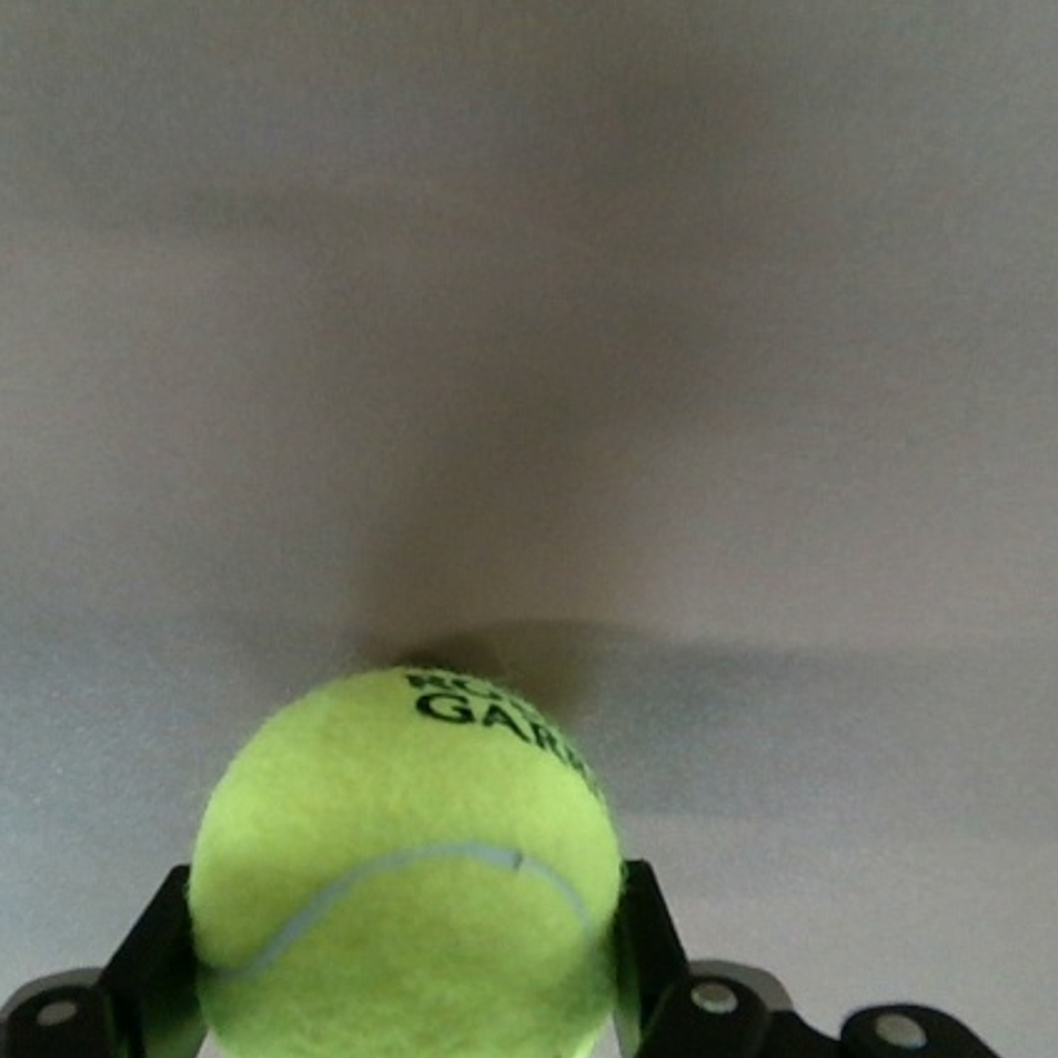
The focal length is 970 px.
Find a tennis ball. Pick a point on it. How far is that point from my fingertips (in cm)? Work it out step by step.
Where the fingertips would meet: pixel (411, 902), depth ≈ 16.4 cm
Tennis ball: pixel (405, 884), depth ≈ 11.8 cm
Ahead = object depth − fingertip depth = 11.8 − 16.4 = -4.6 cm
Right of the fingertips ≈ 0.2 cm
Down from the fingertips ≈ -1.9 cm
Straight-line distance = √(ahead² + right² + down²) = √((-4.6)² + 0.2² + (-1.9)²) = 5.0 cm
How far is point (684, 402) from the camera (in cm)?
13.1
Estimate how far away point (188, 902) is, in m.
0.138
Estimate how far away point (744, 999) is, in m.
0.112
